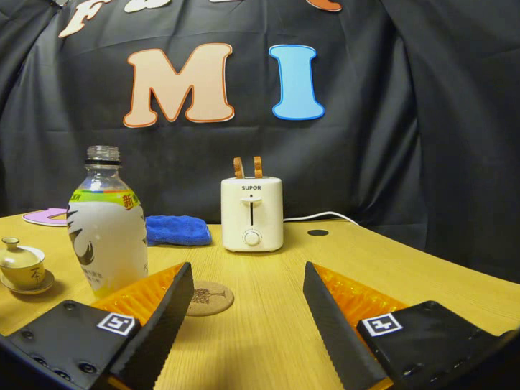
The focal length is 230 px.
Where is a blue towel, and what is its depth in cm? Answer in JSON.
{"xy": [183, 230], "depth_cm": 52.8}
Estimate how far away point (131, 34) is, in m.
0.699
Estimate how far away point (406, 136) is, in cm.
74.0
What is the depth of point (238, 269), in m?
0.380
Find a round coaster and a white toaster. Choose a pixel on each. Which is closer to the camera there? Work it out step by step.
Round coaster: at (212, 299), depth ≈ 26.5 cm
White toaster: at (250, 195), depth ≈ 47.5 cm
Compare the depths: 26.5 < 47.5
Closer to the camera: round coaster
